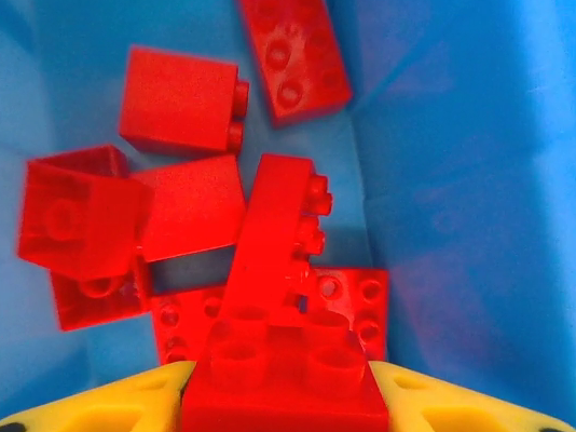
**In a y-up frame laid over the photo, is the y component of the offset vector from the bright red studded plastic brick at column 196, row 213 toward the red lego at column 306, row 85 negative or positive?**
positive

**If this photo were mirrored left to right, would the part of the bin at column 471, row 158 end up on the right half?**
no

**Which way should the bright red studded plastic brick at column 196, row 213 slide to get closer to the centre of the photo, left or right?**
right

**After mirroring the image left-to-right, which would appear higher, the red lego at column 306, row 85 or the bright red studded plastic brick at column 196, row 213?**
the red lego

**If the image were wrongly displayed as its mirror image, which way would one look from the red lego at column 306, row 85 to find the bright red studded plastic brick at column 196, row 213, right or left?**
right

